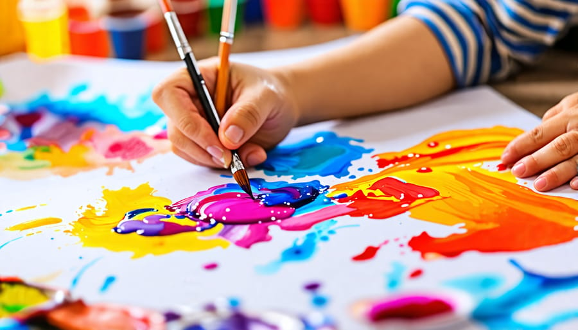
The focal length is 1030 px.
The depth at the paint cup @ (126, 32) is 1.332 m.
In this image, the depth of the surface at (348, 251) is roughly 0.823 m.
The segment joining the paint cup @ (126, 32) and the surface at (80, 237) has a length of 0.521 m.
Relative to the camera, the surface at (424, 40) sits at a depth of 1.095 m.
Relative to the camera, the surface at (80, 237) sits at a depth of 0.867 m.
From the viewpoint of this photo, the surface at (132, 203) is 0.917 m away.
